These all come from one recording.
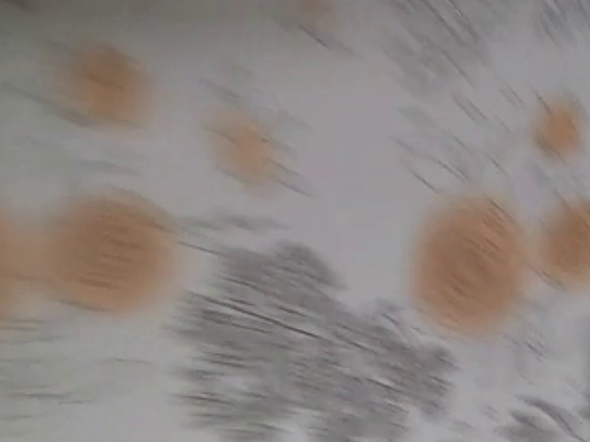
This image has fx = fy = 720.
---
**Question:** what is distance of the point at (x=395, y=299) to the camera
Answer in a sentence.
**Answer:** The point at (x=395, y=299) is at a depth of 0.206 m.

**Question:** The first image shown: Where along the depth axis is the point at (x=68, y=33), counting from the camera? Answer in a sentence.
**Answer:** Looking through the camera, the point at (x=68, y=33) is about 0.171 m away.

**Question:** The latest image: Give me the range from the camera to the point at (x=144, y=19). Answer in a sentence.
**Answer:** The photo places the point at (x=144, y=19) at a depth of 0.177 m.

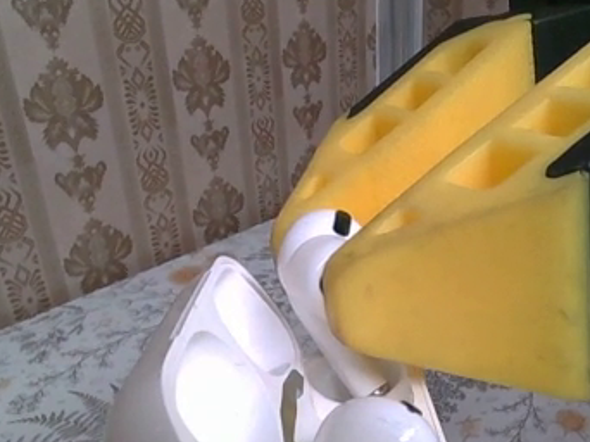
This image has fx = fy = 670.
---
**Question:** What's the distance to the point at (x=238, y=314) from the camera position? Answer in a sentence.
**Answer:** Measured from the camera, the point at (x=238, y=314) is 0.097 m away.

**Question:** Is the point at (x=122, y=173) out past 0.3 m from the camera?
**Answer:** Yes.

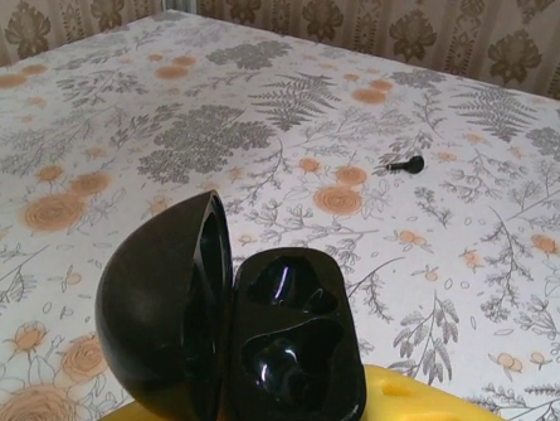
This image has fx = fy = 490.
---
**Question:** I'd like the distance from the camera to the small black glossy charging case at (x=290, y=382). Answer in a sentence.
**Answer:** From where the picture was taken, the small black glossy charging case at (x=290, y=382) is about 0.072 m away.

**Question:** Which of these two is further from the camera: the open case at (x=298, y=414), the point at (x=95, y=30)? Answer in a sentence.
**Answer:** Out of the open case at (x=298, y=414) and the point at (x=95, y=30), the one further from the camera is the point at (x=95, y=30).

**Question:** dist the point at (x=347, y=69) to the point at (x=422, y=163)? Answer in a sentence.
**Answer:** Taking depth into account, the point at (x=347, y=69) and the point at (x=422, y=163) are 0.248 m apart.

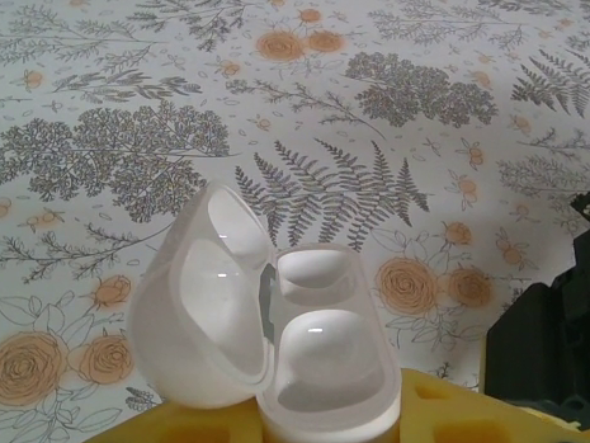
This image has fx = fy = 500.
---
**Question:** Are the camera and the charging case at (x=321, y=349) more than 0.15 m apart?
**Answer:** No.

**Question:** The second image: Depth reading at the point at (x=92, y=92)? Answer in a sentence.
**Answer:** The point at (x=92, y=92) sits 0.595 m from the camera.

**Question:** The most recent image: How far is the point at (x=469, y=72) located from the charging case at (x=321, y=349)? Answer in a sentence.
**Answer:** Measured in 3D, the distance from the point at (x=469, y=72) to the charging case at (x=321, y=349) is 0.414 m.

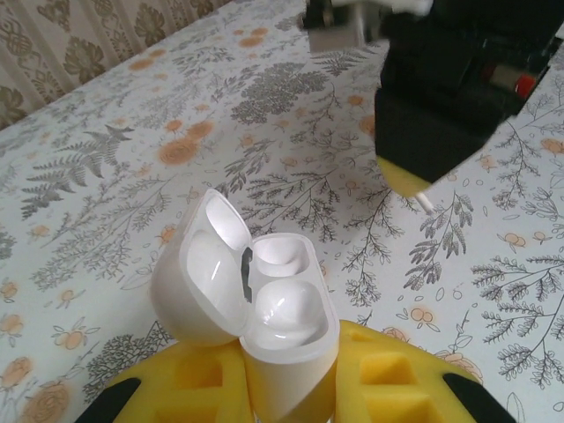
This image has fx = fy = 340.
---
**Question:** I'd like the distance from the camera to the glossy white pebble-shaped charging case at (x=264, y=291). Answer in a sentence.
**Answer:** Measured from the camera, the glossy white pebble-shaped charging case at (x=264, y=291) is 0.078 m away.

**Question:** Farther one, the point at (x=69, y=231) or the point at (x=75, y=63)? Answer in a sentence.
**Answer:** Comparing the point at (x=69, y=231) with the point at (x=75, y=63), the object at greater depth is the point at (x=75, y=63).

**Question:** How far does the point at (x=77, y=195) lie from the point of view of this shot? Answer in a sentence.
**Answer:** From the lens, the point at (x=77, y=195) is about 0.351 m away.

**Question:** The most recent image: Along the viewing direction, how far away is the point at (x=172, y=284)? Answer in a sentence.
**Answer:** From the lens, the point at (x=172, y=284) is about 0.059 m away.

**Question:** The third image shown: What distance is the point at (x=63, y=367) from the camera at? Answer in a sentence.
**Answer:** From where the picture was taken, the point at (x=63, y=367) is about 0.264 m away.

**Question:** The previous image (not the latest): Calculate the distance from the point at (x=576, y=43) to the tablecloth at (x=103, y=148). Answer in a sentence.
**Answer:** distance from the point at (x=576, y=43) to the tablecloth at (x=103, y=148) is roughly 0.451 m

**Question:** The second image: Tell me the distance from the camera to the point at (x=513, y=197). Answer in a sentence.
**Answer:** The depth at the point at (x=513, y=197) is 0.084 m.

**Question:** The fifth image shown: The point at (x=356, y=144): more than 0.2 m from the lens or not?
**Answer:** Yes.

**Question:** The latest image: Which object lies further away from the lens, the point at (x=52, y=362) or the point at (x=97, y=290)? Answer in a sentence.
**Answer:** Of the point at (x=52, y=362) and the point at (x=97, y=290), the one farther from the camera is the point at (x=97, y=290).

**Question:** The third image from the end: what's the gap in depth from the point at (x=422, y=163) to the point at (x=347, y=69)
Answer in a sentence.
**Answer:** The camera's distance to the point at (x=347, y=69) is greater than its distance to the point at (x=422, y=163) by 0.201 m.

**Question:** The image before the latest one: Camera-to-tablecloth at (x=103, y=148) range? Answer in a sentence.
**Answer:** The tablecloth at (x=103, y=148) is at a depth of 0.346 m.

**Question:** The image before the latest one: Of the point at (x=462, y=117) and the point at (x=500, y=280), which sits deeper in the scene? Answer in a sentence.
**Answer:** When the point at (x=462, y=117) and the point at (x=500, y=280) are compared by camera distance, the farther is the point at (x=462, y=117).

